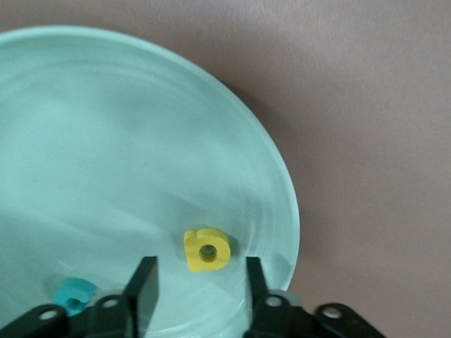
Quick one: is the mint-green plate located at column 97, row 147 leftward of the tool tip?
yes
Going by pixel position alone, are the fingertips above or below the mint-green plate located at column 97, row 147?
below
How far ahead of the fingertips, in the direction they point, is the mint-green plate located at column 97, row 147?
around 0.7 centimetres
